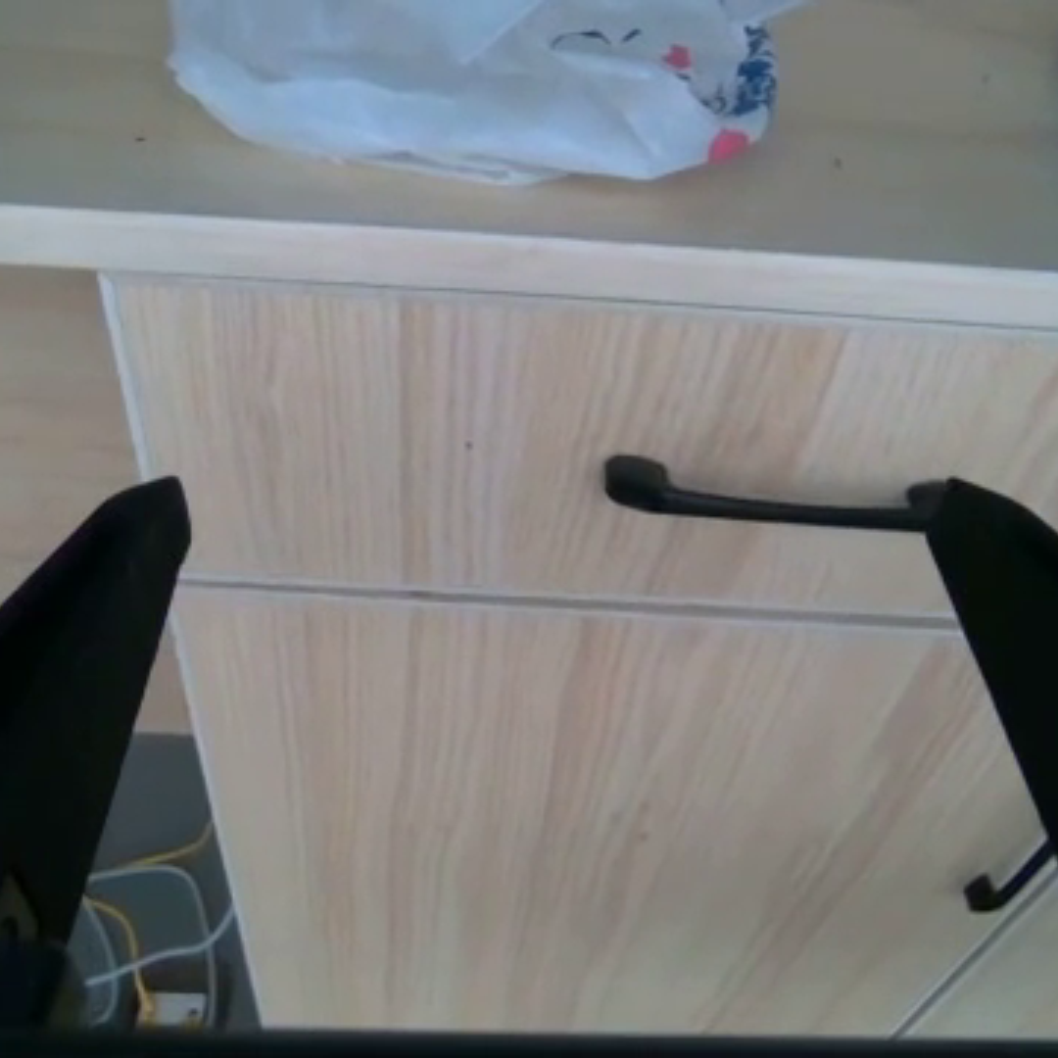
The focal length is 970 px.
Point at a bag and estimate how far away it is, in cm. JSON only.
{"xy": [486, 89], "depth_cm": 27.6}
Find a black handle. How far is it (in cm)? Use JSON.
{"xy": [988, 897], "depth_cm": 51.9}
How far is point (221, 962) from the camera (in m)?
1.055
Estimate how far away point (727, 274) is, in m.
0.268
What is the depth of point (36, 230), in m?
0.258
